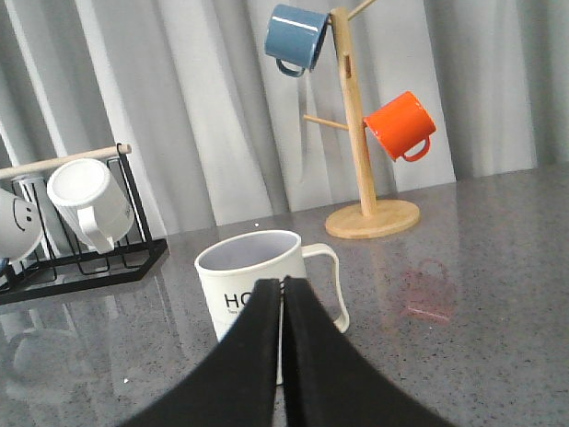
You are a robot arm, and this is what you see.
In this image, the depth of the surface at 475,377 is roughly 0.31 meters.
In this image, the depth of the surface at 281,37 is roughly 0.56 meters.
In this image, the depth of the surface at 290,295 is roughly 0.10 meters.
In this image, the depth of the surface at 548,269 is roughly 0.43 meters.
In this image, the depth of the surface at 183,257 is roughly 0.66 meters.
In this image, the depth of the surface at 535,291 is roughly 0.40 meters.
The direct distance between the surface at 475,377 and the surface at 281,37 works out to 0.43 meters.
